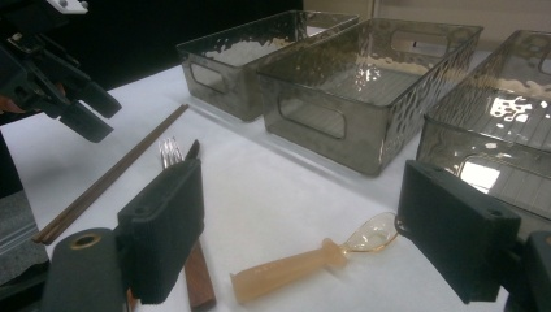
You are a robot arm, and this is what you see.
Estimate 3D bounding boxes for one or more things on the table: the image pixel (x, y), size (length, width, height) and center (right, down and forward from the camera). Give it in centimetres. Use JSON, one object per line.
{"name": "spoon with beige handle", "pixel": [251, 284], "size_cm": [13.5, 2.2, 1.6], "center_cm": [3.7, 7.0, 20.1]}

